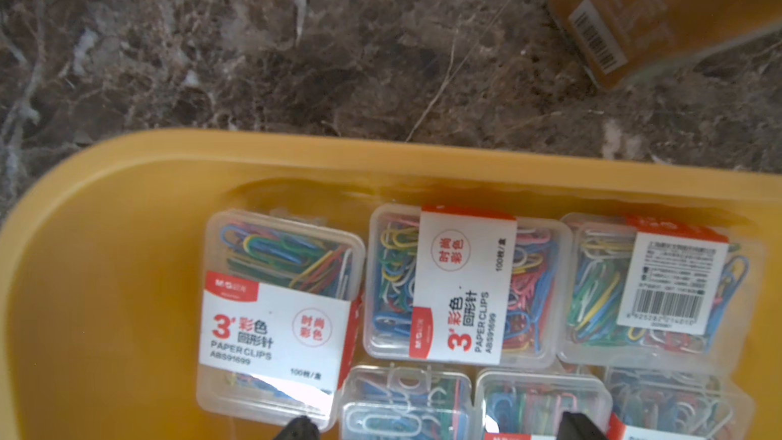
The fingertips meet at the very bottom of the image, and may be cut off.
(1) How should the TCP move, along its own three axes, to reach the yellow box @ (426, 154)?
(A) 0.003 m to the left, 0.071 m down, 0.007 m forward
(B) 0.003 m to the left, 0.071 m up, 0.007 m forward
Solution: B
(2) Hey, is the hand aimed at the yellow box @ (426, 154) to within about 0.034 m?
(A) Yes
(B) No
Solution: B
